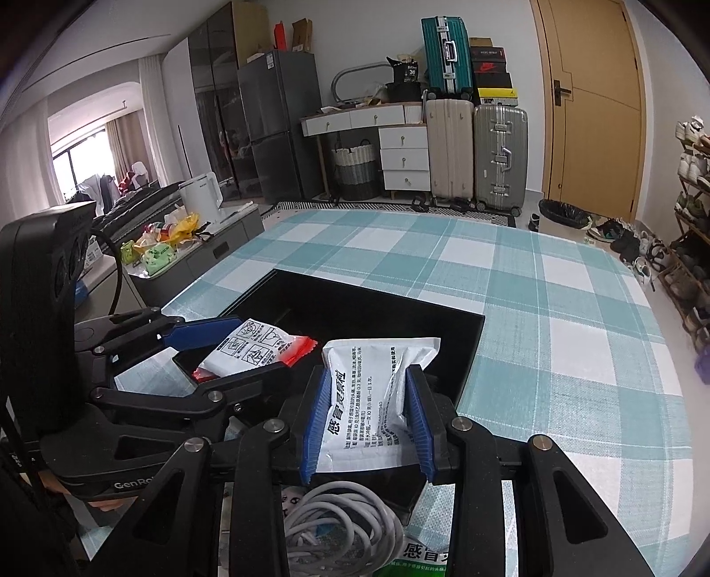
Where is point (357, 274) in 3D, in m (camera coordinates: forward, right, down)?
(0.345, -0.014, -0.042)

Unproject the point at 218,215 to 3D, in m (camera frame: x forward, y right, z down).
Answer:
(1.003, -0.648, -0.399)

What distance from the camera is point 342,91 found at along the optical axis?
175.5cm

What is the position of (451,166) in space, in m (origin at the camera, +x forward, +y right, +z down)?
(1.549, 0.539, -0.922)

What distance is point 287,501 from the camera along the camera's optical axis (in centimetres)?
11.8

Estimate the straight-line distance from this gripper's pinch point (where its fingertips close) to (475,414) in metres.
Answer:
0.102

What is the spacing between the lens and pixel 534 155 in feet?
5.165

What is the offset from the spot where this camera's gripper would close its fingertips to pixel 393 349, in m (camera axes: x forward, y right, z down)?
(0.004, 0.011, -0.016)

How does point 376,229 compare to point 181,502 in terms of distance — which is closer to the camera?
point 181,502

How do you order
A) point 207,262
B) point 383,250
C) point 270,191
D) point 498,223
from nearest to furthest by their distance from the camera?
point 383,250
point 207,262
point 498,223
point 270,191

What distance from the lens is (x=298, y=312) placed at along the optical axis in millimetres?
239

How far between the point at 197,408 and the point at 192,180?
3.735ft

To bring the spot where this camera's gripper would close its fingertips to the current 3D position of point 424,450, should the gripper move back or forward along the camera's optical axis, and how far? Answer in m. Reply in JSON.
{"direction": "back", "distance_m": 0.055}

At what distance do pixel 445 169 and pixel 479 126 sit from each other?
38.6 centimetres

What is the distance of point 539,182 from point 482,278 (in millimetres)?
2077

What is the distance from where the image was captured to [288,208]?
2110 mm

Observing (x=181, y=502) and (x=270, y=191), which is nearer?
(x=181, y=502)

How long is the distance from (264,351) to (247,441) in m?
0.087

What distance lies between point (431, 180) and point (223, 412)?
1889 millimetres

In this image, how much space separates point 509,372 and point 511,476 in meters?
0.161

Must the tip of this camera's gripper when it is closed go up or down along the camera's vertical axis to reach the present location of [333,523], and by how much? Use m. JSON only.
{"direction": "down", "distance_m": 0.052}

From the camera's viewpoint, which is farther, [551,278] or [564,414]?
[551,278]

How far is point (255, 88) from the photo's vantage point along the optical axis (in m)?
1.583

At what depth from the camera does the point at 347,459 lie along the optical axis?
10.1 cm

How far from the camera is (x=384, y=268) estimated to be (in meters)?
0.351

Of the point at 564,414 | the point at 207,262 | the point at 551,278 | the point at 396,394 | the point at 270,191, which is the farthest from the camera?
the point at 270,191

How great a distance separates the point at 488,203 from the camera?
157.3 cm
